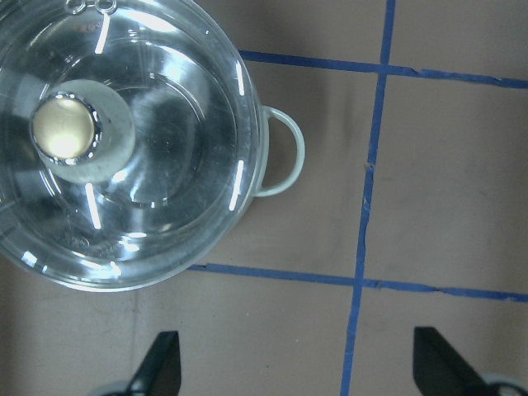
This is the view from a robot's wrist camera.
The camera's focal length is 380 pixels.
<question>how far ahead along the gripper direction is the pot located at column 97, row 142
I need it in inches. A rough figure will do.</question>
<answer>The pot located at column 97, row 142 is 3 in ahead.</answer>
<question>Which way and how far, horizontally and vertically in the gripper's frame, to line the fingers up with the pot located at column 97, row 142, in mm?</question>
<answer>You'd move 114 mm left and 83 mm up.</answer>
